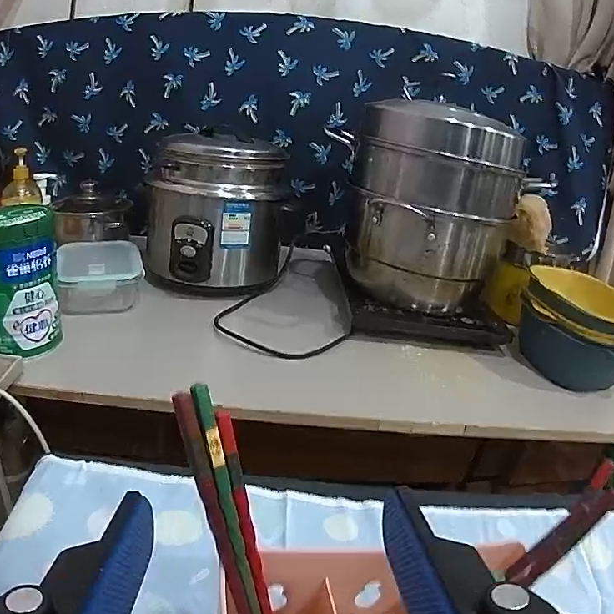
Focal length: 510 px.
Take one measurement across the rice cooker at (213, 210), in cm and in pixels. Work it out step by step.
Real size ≈ 24.5 cm
Edges: (148, 209), (291, 213)
Apparent size = √((291 − 148)² + (213 − 209)²) = 143 px
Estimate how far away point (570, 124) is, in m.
0.889
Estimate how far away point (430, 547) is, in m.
0.093
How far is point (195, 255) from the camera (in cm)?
81.5
